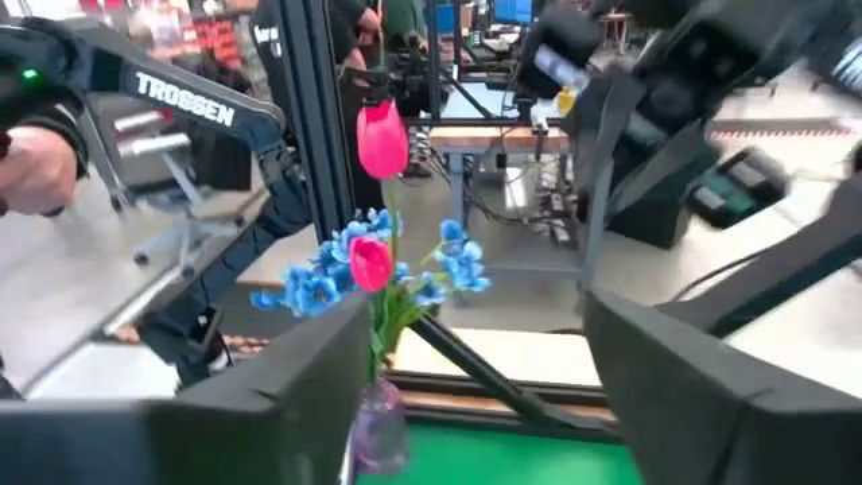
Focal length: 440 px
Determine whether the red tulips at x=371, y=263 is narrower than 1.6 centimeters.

No

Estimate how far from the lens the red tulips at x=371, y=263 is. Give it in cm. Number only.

32.3

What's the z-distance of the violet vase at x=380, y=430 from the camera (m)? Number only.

0.477

